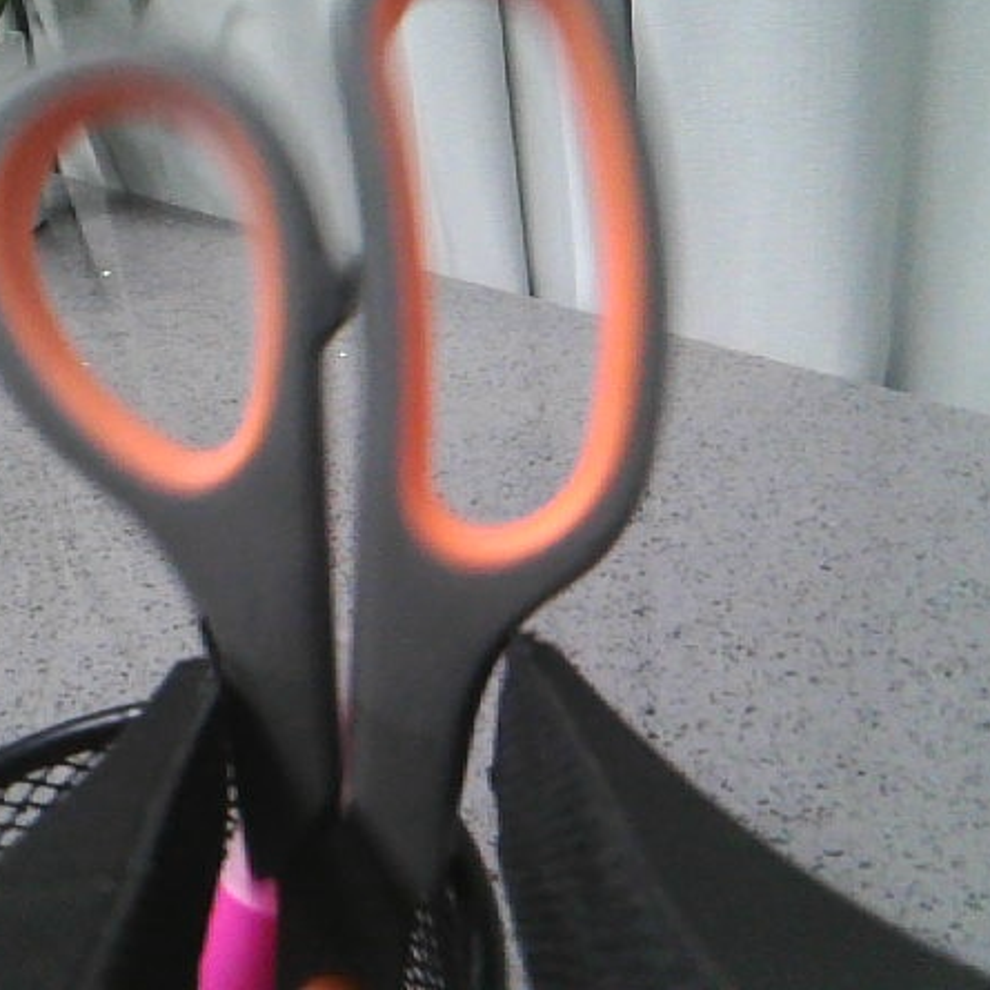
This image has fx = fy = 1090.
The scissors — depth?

approx. 103 millimeters

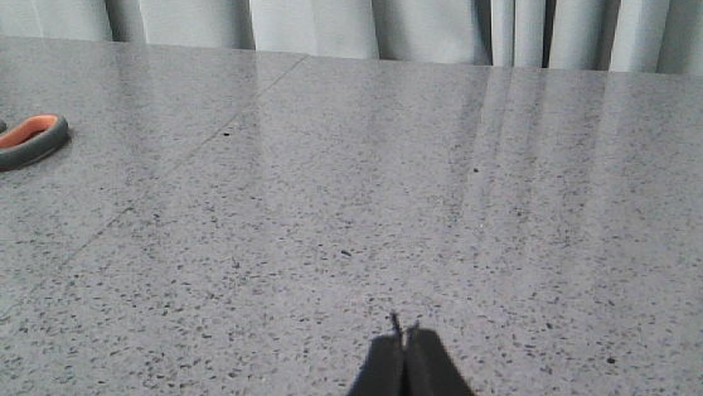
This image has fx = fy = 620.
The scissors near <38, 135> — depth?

approx. 421 millimeters

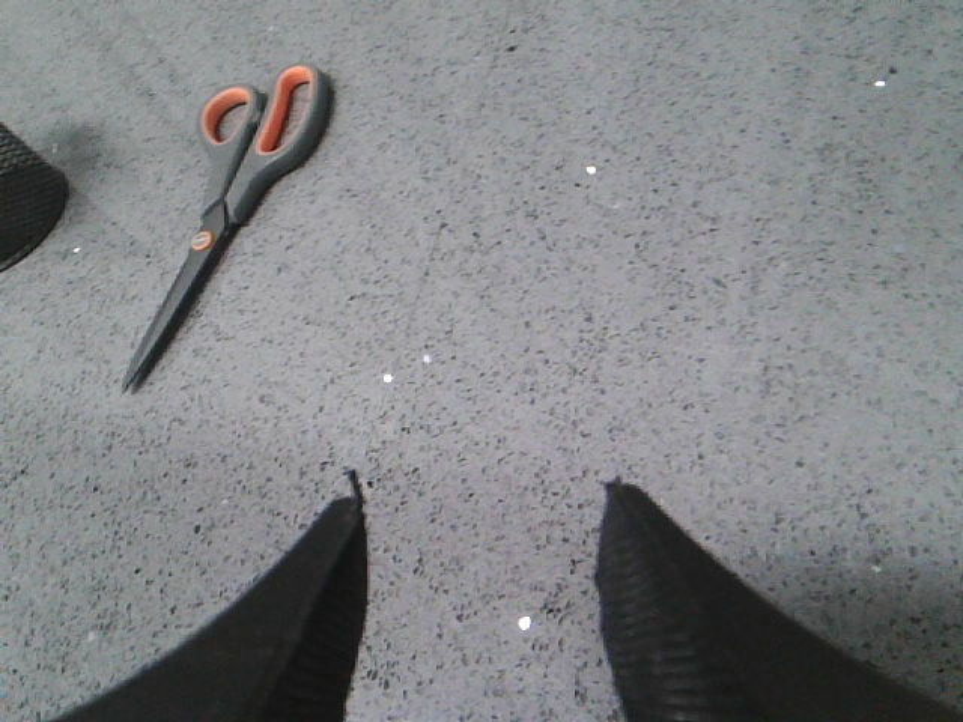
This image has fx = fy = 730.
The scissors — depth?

approx. 382 millimeters

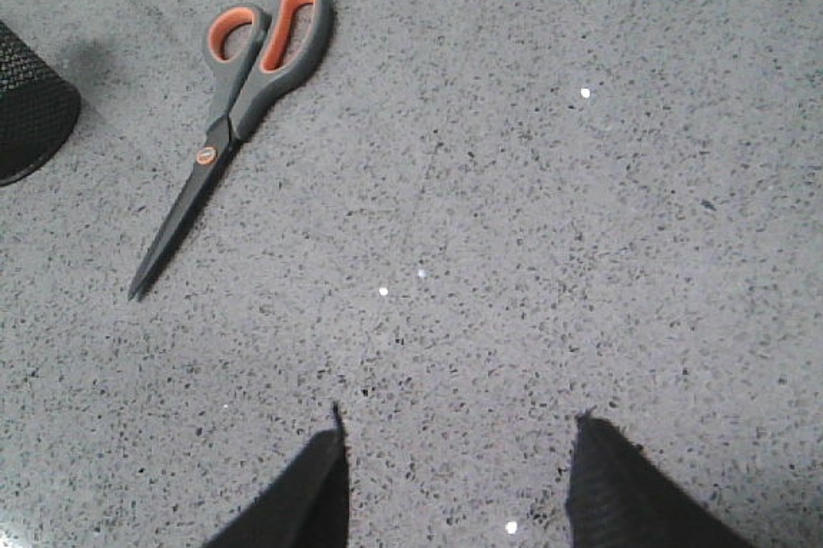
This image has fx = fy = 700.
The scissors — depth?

approx. 376 millimeters

